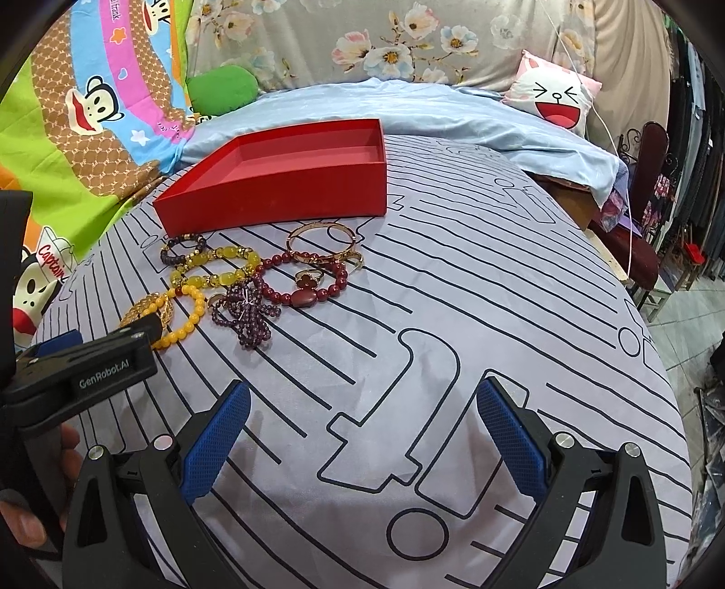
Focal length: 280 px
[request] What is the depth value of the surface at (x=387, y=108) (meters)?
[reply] 0.541 meters
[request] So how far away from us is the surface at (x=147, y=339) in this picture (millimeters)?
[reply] 100 millimeters
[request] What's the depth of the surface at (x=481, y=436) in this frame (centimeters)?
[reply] 11.4 centimeters
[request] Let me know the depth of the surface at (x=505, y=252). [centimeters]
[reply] 20.3 centimeters
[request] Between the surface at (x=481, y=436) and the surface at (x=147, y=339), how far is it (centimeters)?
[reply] 16.3 centimeters
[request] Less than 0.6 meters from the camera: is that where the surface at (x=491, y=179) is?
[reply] Yes
